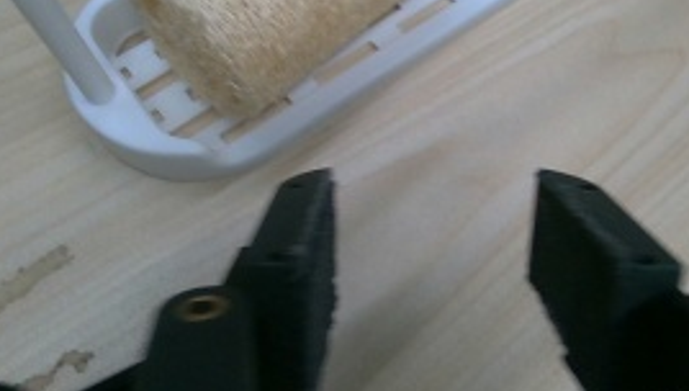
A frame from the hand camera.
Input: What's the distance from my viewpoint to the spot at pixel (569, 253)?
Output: about 84 mm
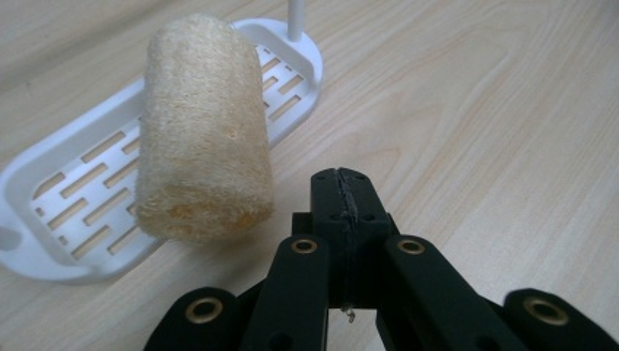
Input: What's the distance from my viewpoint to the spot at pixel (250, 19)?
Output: about 176 mm
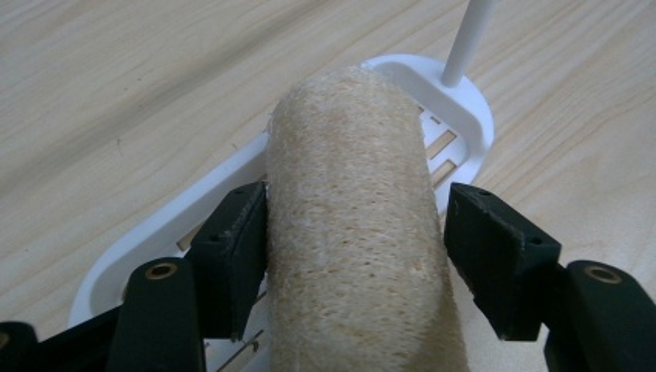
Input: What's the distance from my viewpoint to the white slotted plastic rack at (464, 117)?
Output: about 132 mm
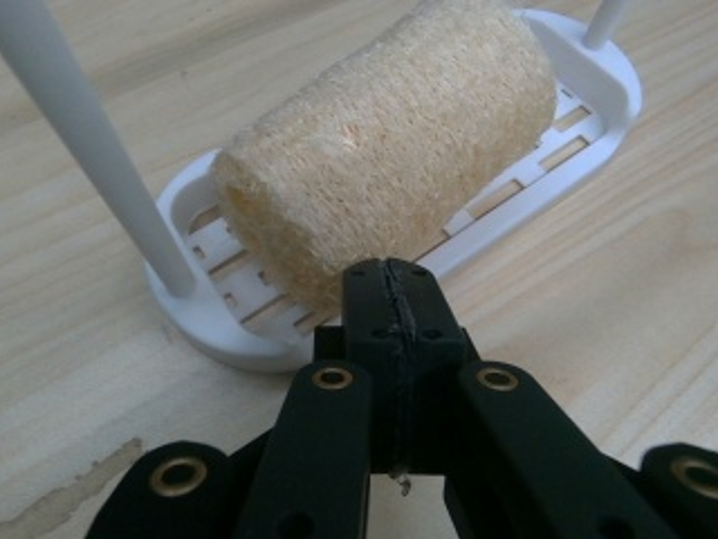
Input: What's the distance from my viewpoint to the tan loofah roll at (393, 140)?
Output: about 106 mm
